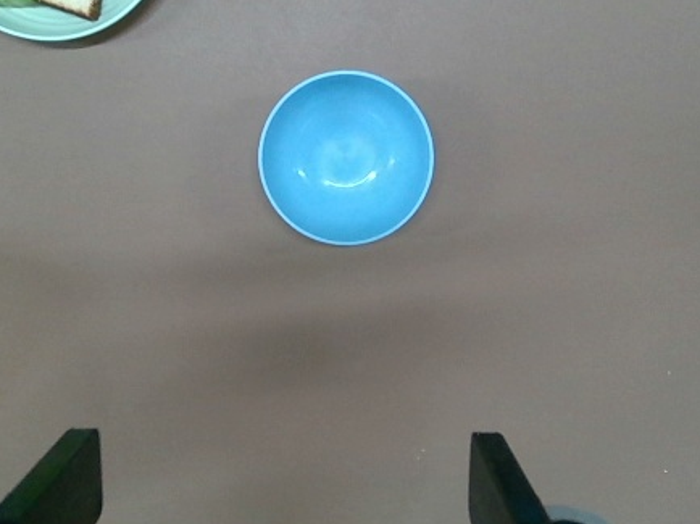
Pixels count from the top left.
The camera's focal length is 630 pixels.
Query: If I wanted my jaws lined up with the blue bowl at (x=345, y=147), how far would I slide sideways? Reply in plain English.
Result: Close to 2.5 cm right.
Query: Up or down in the image to point at the blue bowl at (x=345, y=147)? Reply in plain English.
Result: Up in the wrist-cam view.
Query: What forward distance along the gripper's pointing direction separates the fingertips from the blue bowl at (x=345, y=147)? Reply in plain English.
Result: 36.7 cm in the pointing direction.
